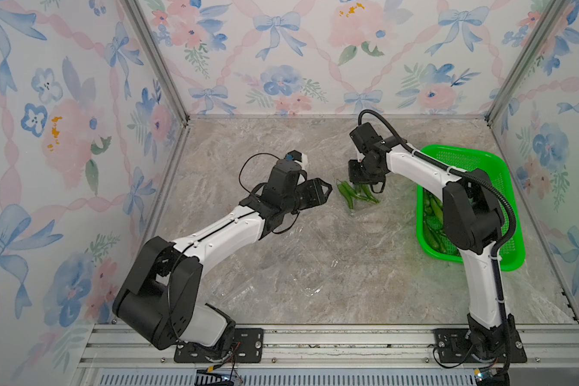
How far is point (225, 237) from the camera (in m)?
0.534
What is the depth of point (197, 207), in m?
0.988
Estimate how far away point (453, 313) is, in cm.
80.8
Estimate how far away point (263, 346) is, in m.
0.766
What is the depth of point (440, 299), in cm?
82.9
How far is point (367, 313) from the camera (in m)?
0.807
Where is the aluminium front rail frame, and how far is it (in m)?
(285, 346), 0.774 m
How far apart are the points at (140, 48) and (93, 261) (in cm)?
61.8
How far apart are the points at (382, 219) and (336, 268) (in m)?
0.204
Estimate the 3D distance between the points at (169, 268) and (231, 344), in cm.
30.5
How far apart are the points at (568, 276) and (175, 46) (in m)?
1.340
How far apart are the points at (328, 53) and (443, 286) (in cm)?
76.7
